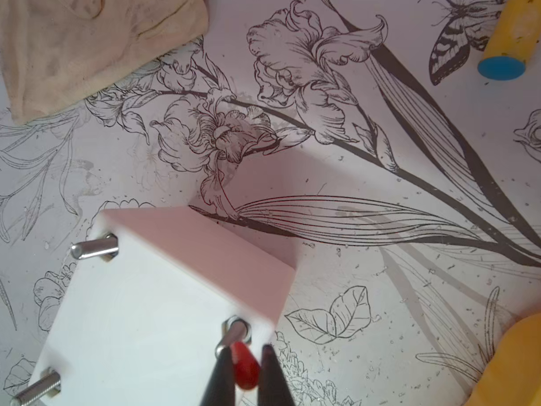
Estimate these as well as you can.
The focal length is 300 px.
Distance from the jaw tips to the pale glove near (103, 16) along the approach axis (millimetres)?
Approximately 263 mm
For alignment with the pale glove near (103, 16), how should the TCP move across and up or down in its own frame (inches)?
Left by 5 in, then up by 4 in
